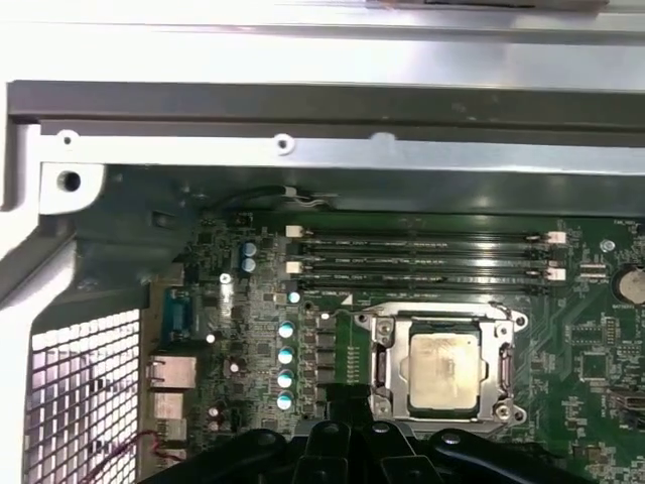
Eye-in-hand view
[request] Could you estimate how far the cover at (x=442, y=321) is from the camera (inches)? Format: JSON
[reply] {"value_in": 9.2}
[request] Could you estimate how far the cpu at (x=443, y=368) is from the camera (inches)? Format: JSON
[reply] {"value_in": 9.0}
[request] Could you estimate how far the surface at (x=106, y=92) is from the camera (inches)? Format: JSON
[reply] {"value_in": 3.6}
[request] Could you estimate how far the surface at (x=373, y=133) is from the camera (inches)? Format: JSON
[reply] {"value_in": 3.6}
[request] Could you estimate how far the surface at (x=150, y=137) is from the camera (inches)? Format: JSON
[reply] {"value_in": 3.6}
